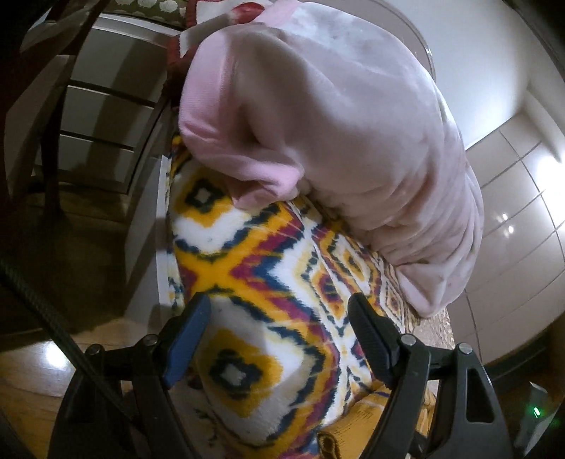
(1) Give me the direct distance from the spot at [319, 351] to the spot at [374, 172]. Answer in centimetres. Leave out the unit.
Solution: 16.6
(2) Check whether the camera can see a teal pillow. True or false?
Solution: false
(3) How much is the distance from the spot at [230, 105] to the spot at [247, 309]? Answer in centimetres. Leave out the unit.
Solution: 14.8
(4) Locate a patterned blanket and estimate the distance from the camera (centimetres). Answer "can't see it" if you can't see it.
Solution: [268, 268], 14.7 cm
